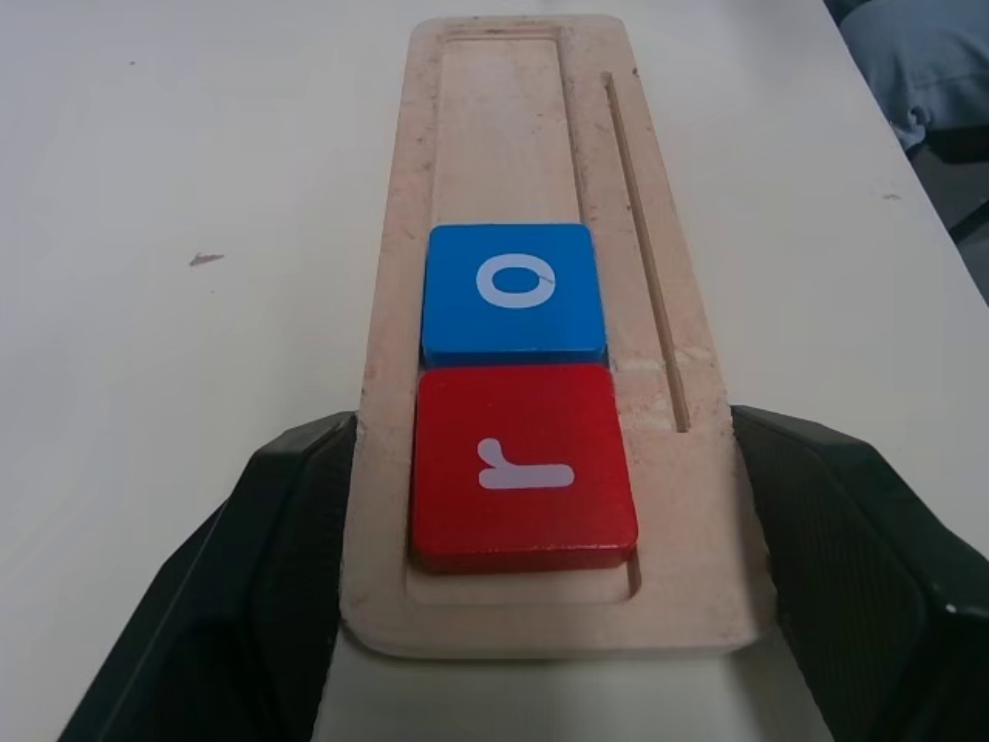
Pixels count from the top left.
### I'm about to grab the small blue block at (513, 294). How wide is it?
Options: 1.2 inches | 1.8 inches
1.2 inches

### How far back from the lens is the small blue block at (513, 294)?
Options: 4.3 inches | 2.6 inches | 11.5 inches | 7.0 inches
4.3 inches

